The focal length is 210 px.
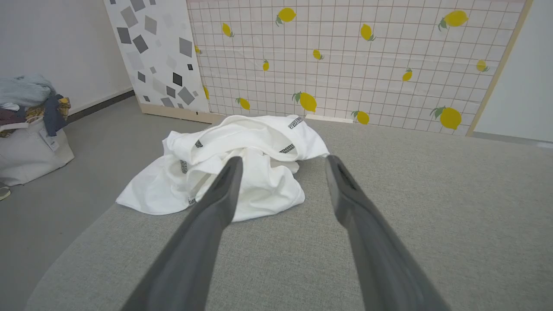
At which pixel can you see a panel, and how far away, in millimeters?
(155, 52), 1110 millimeters

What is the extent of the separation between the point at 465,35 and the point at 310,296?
0.941 meters

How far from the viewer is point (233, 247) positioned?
0.242m

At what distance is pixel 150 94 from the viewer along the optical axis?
1298mm

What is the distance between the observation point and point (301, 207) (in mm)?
282

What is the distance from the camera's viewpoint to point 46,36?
1125 mm

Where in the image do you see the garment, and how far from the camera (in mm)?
(259, 133), 288 mm

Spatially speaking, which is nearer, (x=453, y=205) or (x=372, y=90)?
(x=453, y=205)

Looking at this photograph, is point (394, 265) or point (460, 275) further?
point (460, 275)

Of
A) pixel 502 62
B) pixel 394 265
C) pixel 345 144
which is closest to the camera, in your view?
pixel 394 265

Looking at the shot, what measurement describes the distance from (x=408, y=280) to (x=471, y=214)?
28.8cm

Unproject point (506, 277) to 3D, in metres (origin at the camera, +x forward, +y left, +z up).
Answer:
(0.193, -0.229, -0.130)

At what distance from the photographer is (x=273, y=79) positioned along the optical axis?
993 millimetres

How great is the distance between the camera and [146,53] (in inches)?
44.58

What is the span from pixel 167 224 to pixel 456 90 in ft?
3.345

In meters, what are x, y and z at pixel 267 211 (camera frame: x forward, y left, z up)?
(0.271, 0.010, -0.082)

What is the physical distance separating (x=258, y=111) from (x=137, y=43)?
2.490 ft

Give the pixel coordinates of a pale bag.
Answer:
(30, 147)

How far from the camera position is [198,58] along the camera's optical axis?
1.058 metres

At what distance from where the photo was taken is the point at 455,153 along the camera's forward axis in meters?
0.363
